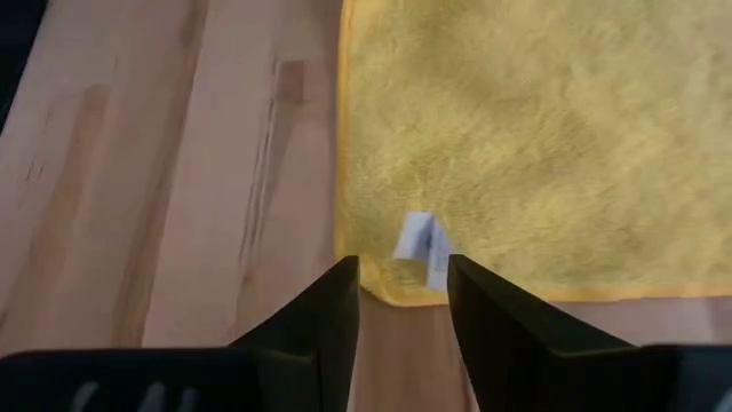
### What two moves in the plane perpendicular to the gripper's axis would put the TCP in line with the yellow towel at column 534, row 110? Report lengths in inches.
Right 2.5 in and up 1.5 in.

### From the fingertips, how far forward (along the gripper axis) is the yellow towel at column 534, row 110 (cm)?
7.5 cm.

